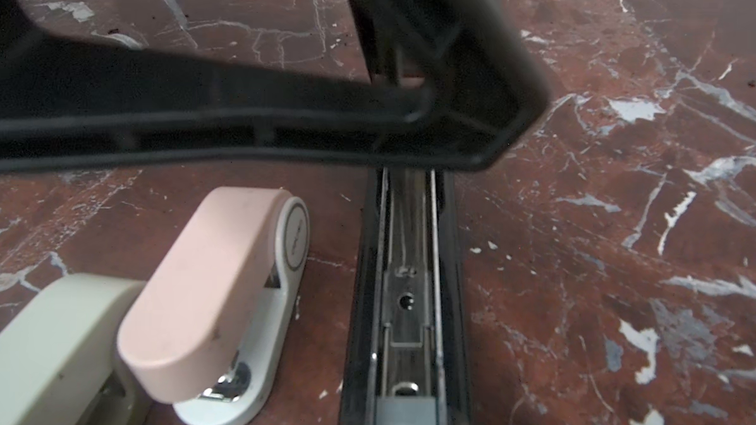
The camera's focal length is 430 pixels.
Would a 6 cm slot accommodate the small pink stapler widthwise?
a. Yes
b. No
a.
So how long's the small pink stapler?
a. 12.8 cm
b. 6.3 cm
b.
